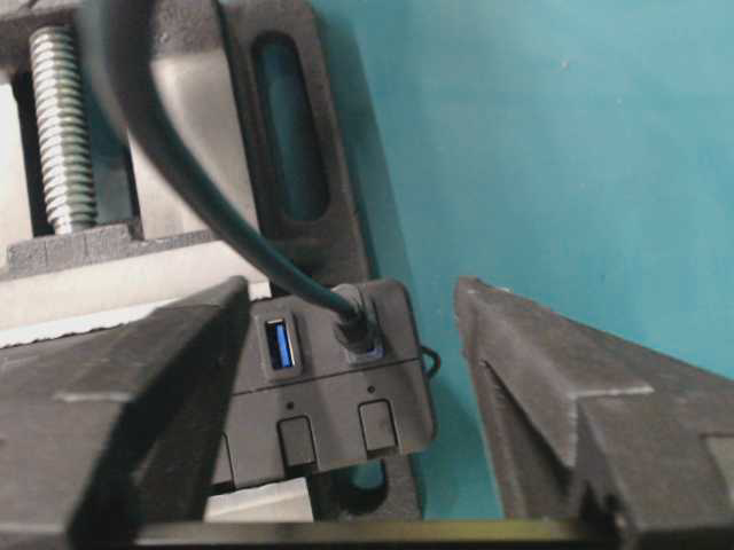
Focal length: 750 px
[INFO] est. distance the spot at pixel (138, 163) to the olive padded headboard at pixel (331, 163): can't see any olive padded headboard
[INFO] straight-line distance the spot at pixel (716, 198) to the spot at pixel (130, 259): 7.7 in
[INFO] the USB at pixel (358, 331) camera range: 6.6 in
